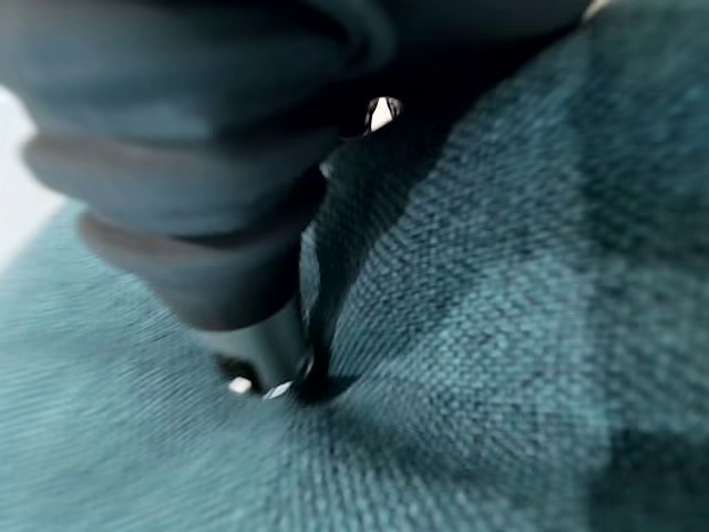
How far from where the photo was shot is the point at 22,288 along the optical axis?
0.119 metres

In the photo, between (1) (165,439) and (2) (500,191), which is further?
(1) (165,439)

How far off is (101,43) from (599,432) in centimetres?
8.2

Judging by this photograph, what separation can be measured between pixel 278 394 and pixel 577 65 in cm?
9.0

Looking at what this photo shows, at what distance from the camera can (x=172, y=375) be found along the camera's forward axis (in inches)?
3.76

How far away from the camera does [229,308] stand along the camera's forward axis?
6.8 cm

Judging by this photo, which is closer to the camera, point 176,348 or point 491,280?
point 491,280

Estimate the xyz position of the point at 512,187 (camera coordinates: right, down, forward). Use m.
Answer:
(0.032, -0.017, 0.064)

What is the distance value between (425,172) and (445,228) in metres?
0.013

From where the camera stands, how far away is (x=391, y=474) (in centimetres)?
6.4

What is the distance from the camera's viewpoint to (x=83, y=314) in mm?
108

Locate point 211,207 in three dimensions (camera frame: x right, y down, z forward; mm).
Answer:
(-19, -11, 52)

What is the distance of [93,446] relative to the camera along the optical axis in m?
0.090

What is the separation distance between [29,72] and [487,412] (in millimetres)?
82

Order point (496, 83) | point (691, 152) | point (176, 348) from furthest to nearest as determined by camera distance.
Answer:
point (176, 348) > point (496, 83) > point (691, 152)

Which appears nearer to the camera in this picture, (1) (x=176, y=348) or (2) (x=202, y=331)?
(2) (x=202, y=331)

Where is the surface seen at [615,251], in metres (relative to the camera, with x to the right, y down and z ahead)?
(0.043, -0.005, 0.054)

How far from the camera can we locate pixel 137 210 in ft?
0.174

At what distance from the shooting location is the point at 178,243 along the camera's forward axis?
59 mm

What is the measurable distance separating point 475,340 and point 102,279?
0.115 meters

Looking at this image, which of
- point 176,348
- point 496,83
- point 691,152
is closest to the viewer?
point 691,152

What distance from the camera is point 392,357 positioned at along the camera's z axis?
0.075 metres
